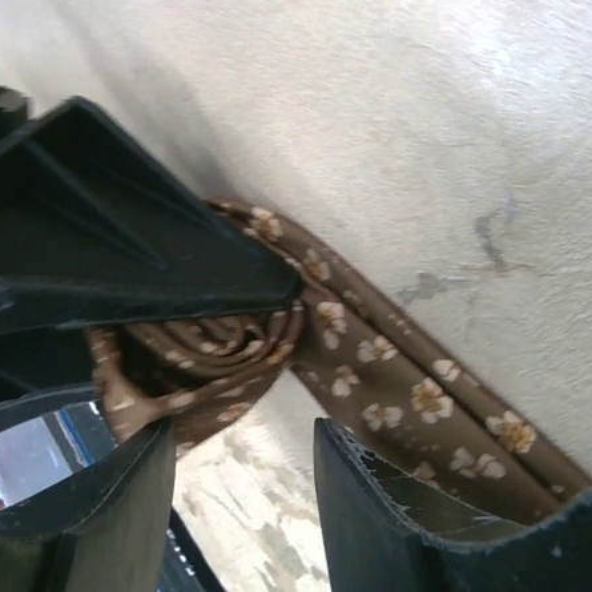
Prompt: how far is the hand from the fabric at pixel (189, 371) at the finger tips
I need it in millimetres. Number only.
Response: 18

